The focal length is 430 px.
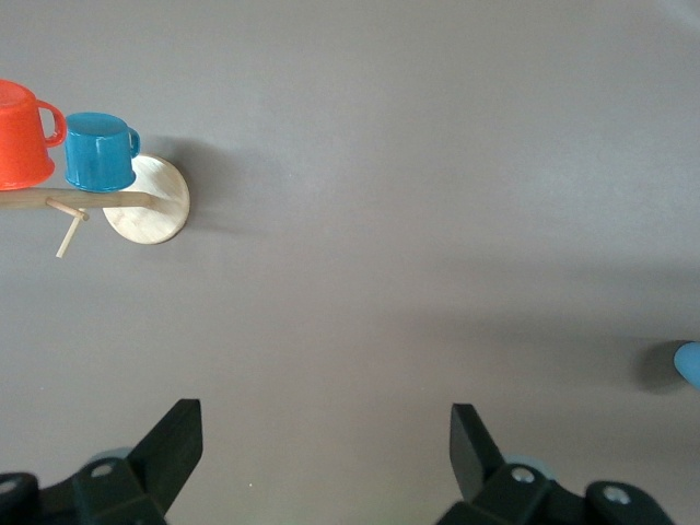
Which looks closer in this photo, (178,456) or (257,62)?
(178,456)

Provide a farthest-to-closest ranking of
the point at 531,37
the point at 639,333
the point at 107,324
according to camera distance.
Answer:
the point at 107,324
the point at 639,333
the point at 531,37

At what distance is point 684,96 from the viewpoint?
1.868 feet

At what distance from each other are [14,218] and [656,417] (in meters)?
1.03

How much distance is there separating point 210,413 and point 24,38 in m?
0.62

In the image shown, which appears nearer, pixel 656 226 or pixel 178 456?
pixel 178 456

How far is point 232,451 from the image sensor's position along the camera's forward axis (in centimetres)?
68.7

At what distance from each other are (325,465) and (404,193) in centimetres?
44.9

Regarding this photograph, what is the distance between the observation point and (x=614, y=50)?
0.56 meters

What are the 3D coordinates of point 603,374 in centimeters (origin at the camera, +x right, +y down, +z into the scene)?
(37.7, 16.2, 63.5)

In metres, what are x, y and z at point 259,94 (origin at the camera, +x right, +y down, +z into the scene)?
(-0.133, -0.244, 0.598)

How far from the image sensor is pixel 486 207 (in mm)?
606

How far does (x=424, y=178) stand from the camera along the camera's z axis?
0.60 m

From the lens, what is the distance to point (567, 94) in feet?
1.89

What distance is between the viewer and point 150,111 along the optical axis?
0.61m

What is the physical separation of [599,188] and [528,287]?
16.9 cm

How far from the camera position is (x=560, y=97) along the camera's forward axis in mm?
578
